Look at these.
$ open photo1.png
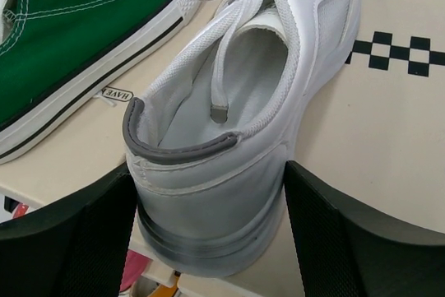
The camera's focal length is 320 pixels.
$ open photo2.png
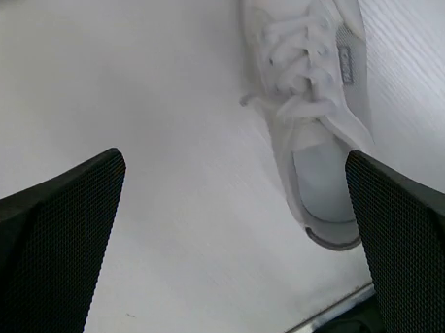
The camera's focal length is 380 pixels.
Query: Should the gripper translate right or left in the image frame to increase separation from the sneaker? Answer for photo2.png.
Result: left
